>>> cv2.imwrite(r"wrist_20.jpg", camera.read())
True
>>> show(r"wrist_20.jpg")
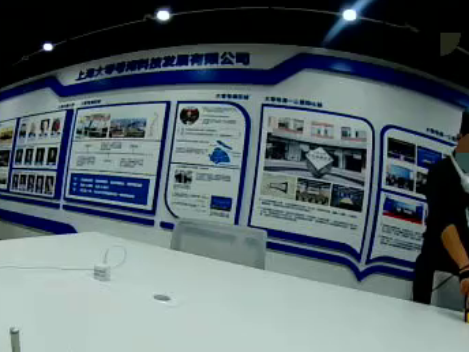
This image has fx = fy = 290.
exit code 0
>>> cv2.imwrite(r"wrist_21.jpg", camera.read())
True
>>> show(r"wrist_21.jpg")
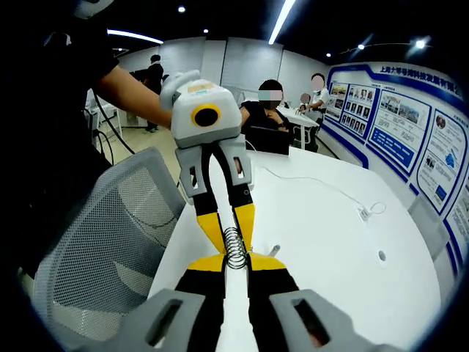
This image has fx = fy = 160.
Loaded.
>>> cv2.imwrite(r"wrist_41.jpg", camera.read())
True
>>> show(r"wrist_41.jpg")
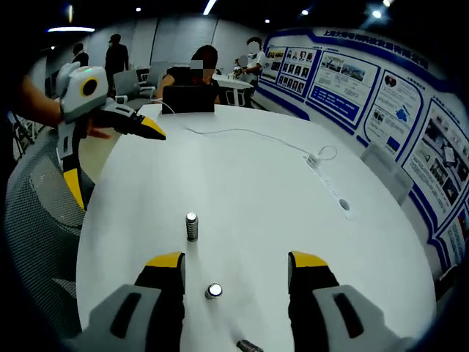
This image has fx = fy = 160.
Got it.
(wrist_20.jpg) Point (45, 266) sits 0.61 meters from the camera.
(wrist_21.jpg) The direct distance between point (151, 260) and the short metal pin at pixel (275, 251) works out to 0.27 meters.
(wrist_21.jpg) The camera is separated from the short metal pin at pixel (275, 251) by 0.25 meters.
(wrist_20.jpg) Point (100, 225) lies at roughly 2.65 meters from the camera.
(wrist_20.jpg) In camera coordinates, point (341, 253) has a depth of 2.14 meters.
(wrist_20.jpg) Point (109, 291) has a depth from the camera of 0.56 meters.
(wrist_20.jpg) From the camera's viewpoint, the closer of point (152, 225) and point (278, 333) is point (278, 333).
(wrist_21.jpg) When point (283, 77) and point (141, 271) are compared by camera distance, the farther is point (283, 77).
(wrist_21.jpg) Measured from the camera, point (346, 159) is 2.72 meters away.
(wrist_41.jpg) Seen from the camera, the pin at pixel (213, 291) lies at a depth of 0.12 meters.
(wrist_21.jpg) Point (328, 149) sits 3.66 meters from the camera.
